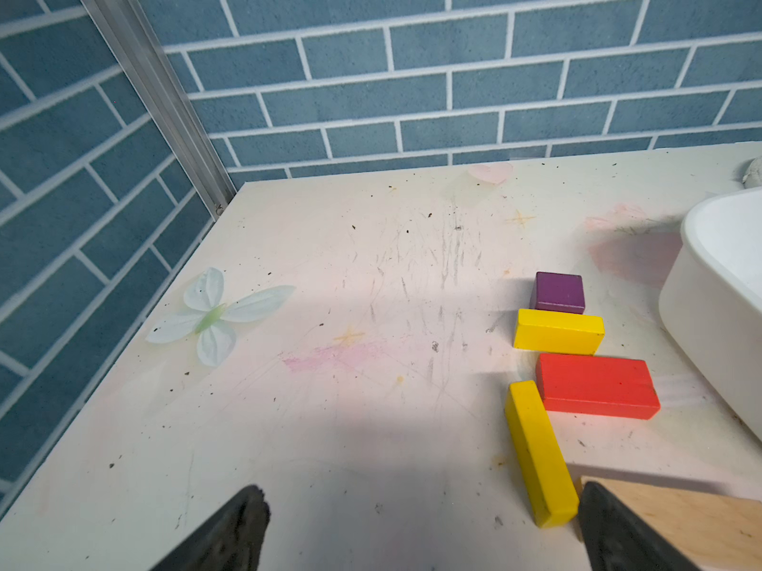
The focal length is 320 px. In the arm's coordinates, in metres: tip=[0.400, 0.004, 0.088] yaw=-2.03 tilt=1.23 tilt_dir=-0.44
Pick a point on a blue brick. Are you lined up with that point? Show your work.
Blue brick: at (47, 312)
Going straight down, the gripper lands at: (432, 539)
Offset right in the image ~ -0.311 m
Offset up in the image ~ 0.149 m
Image right, in the arm's axes = (cos(yaw), sin(yaw)) = (cos(-2.03), sin(-2.03)) = (-0.443, -0.896)
Image up, in the arm's axes = (-sin(yaw), cos(yaw)) = (0.896, -0.443)
Move = offset right * image right + offset up * image up = -0.311 * (-0.443, -0.896) + 0.149 * (0.896, -0.443) = (0.271, 0.213) m
Goal = tip + move = (0.400, 0.004) + (0.271, 0.213) = (0.671, 0.217) m
Distance to move = sqrt(0.271**2 + 0.213**2) = 0.345 m
Lined up (within 0.02 m)? 0.345 >= 0.02, so no
